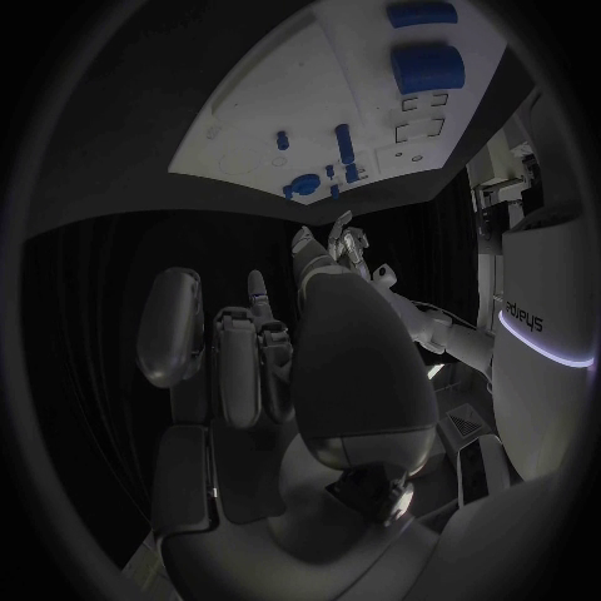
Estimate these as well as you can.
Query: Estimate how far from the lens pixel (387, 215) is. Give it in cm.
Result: Maybe 113.1 cm.
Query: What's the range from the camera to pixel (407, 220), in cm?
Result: That's 120.5 cm.
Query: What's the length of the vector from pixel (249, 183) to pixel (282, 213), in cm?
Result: About 25.8 cm.
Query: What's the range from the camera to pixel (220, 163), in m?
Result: The depth is 0.196 m.
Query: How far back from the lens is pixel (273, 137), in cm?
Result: Maybe 15.8 cm.
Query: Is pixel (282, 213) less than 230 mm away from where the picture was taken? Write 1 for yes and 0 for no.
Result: 0
